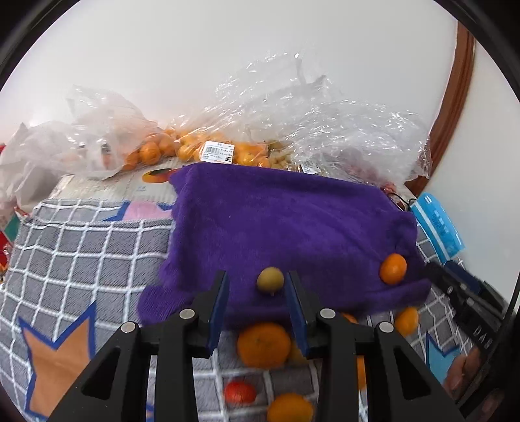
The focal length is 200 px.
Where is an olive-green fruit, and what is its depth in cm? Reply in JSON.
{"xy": [270, 279], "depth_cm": 17.5}
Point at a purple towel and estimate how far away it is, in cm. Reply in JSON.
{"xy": [292, 234], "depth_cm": 24.6}
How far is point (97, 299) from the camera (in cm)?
13.8
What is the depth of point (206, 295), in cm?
9.1
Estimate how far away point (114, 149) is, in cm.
19.2
